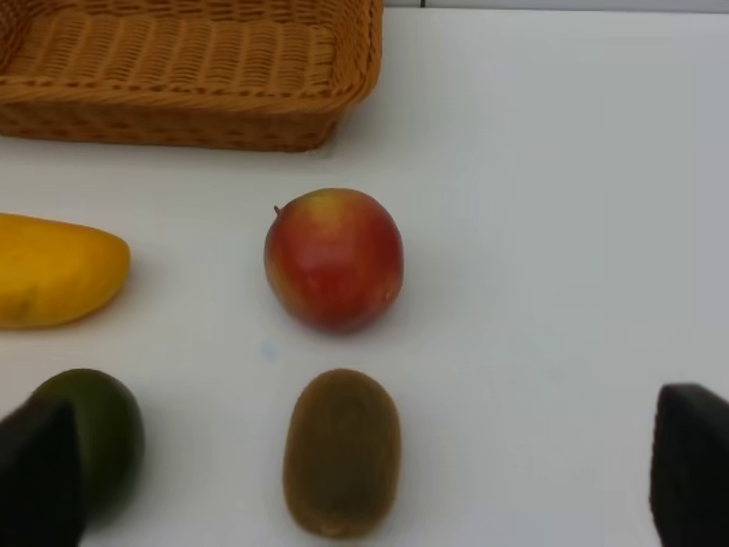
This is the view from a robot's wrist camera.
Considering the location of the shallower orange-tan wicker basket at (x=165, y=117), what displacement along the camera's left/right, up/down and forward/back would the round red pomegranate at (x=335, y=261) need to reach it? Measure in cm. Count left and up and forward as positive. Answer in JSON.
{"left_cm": 10.8, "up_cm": 8.6, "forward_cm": 10.9}

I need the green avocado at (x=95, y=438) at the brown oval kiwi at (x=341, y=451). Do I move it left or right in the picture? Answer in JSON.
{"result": "right"}

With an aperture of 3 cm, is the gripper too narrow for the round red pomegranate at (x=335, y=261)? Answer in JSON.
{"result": true}

